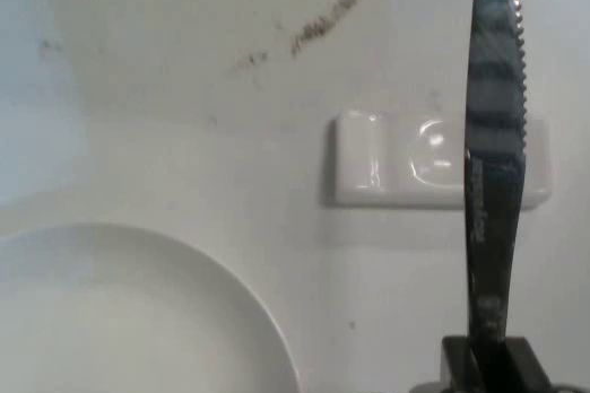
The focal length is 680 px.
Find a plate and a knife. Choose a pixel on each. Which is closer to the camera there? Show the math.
Plate: at (124, 378), depth ≈ 31.3 cm
Knife: at (495, 163), depth ≈ 16.4 cm
Comparison: 16.4 < 31.3
Closer to the camera: knife
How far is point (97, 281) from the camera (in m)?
0.31
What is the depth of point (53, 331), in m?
0.31
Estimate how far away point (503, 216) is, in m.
0.17
